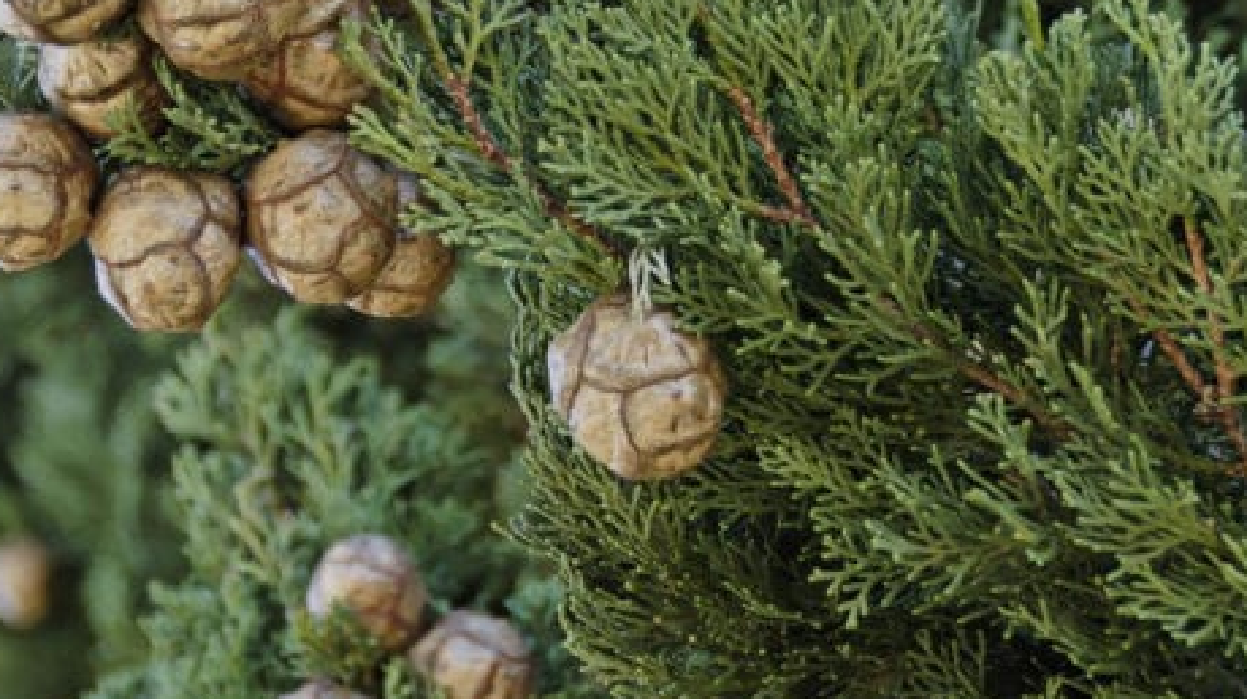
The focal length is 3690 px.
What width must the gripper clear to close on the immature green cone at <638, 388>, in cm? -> 2.5 centimetres.
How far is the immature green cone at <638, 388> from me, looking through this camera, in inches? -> 22.7 inches.
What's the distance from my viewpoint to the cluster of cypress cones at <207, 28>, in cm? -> 57.2 centimetres.
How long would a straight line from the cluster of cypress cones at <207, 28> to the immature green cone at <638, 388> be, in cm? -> 8.8 centimetres.
